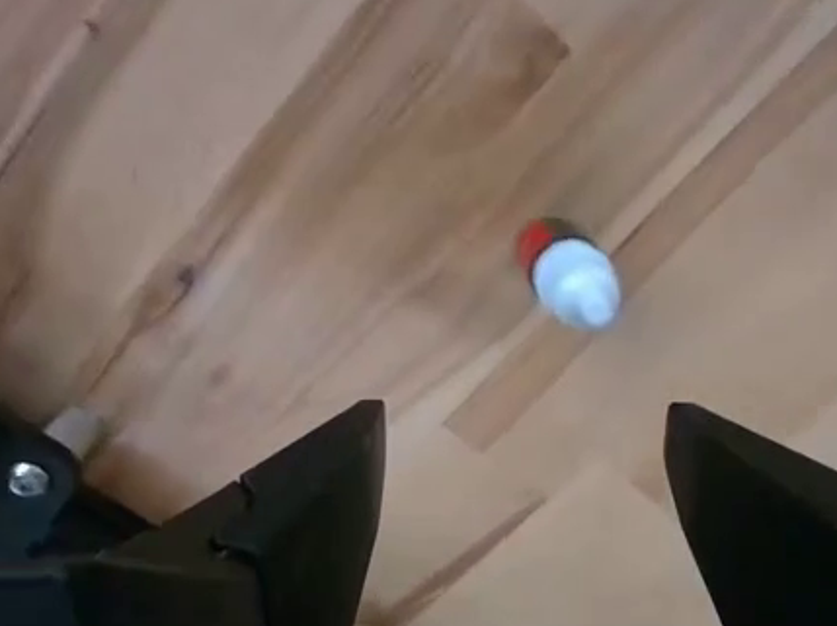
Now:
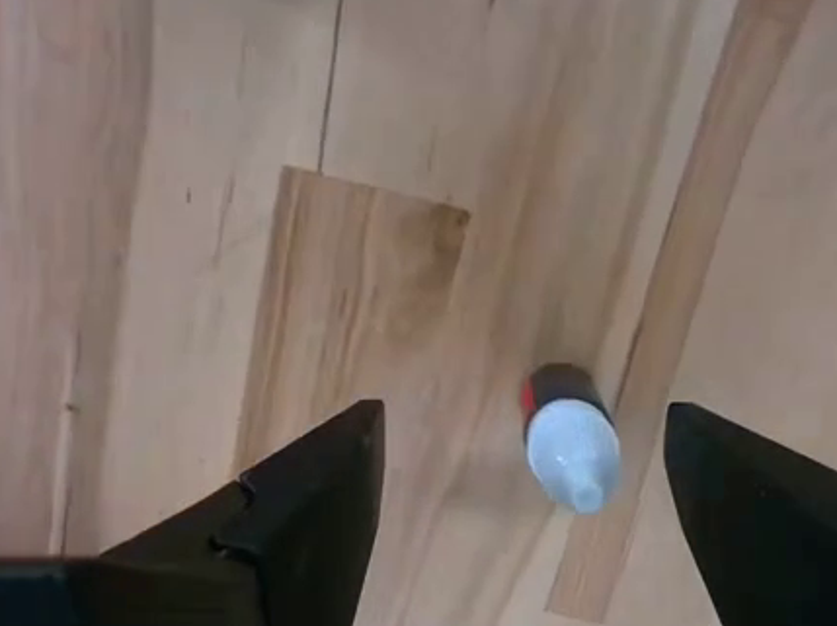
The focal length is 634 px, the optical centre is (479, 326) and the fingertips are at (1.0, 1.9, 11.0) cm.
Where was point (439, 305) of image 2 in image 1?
[502, 118]
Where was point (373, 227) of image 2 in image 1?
[479, 21]
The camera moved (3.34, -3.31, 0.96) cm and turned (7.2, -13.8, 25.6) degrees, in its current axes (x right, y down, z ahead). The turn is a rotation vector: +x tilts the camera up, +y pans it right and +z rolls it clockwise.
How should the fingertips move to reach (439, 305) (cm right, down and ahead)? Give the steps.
Same point in image 1: (502, 118)
Lens distortion: small
Without the rotation = (502, 118) rotated by (-7.2, 13.8, -25.6) degrees = (575, 174)
Shift in x = 575 - 439 = 136 px
Pixels from centre = 575 - 479 = 96 px
Depth = (focal length * move right - pixels from centre * move ahead) / shift = (634 * 3.34 - 96 * 0.96) / 136 = (2117.56 - 92.16) / 136 = 2025.4 / 136 = 14.9 cm
Right of the camera = (x - centre x) * depth / focal length = (439 - 479) * 14.9 / 634 = -0.9 cm
Down from the camera = (y - centre y) * depth / focal length = (305 - 326) * 14.9 / 634 = -0.5 cm
From the fingertips = (right, down, depth) - fingertips = (-0.9, -0.5, 14.9) - (1.0, 1.9, 11.0) = (-1.9, -2.4, 3.9) cm
Between the fingers? no
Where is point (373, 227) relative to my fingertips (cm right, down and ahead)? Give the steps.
Same point in image 1: (479, 21)
Lens distortion: small
Without the rotation = (479, 21) rotated by (-7.2, 13.8, -25.6) degrees = (515, 106)
Shift in x = 515 - 373 = 142 px
Pixels from centre = 515 - 479 = 36 px
Depth = (focal length * move right - pixels from centre * move ahead) / shift = (634 * 3.34 - 36 * 0.96) / 142 = (2117.56 - 34.56) / 142 = 2083 / 142 = 14.7 cm
Right of the camera = (x - centre x) * depth / focal length = (373 - 479) * 14.7 / 634 = -2.5 cm
Down from the camera = (y - centre y) * depth / focal length = (227 - 326) * 14.7 / 634 = -2.3 cm
From the fingertips = (right, down, depth) - fingertips = (-2.5, -2.3, 14.7) - (1.0, 1.9, 11.0) = (-3.5, -4.2, 3.7) cm
Between the fingers? no
